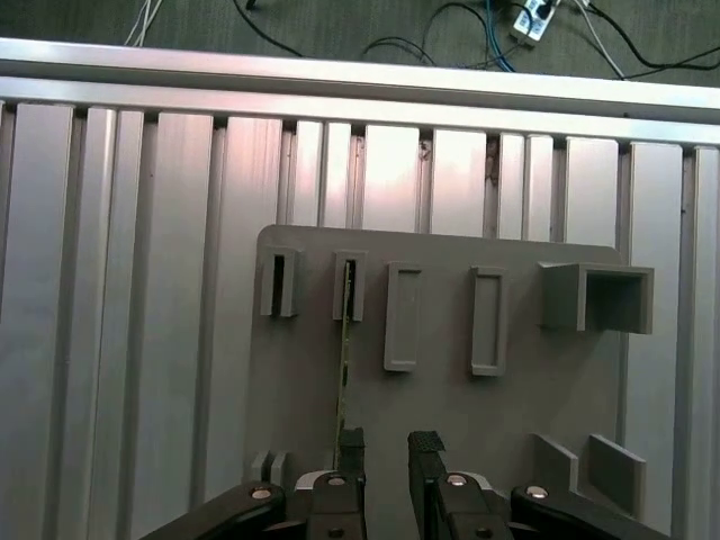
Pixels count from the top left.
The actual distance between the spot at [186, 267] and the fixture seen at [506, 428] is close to 201 mm.
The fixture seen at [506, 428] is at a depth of 247 mm.
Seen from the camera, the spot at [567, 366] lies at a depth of 249 mm.
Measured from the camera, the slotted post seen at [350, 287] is 232 mm away.
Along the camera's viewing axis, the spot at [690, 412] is 258 mm out.
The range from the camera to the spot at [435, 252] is 248 mm.
